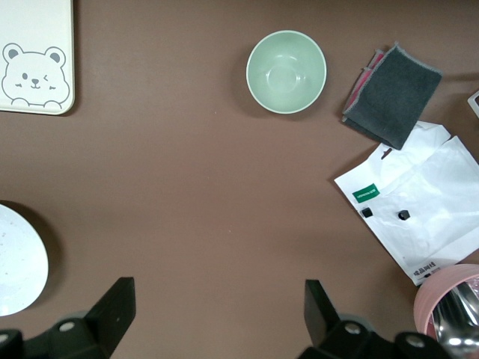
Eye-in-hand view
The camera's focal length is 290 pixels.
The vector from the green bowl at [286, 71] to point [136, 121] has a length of 26.9 centimetres.
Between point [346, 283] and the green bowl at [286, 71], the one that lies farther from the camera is point [346, 283].
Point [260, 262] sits 54.6 centimetres from the camera.
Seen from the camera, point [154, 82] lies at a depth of 49.2 centimetres.
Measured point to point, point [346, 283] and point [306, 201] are 18.2 centimetres apart.
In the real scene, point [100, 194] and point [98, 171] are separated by 4.3 centimetres, point to point.
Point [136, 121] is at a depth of 50.4 centimetres.
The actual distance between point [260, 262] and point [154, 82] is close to 37.4 centimetres.
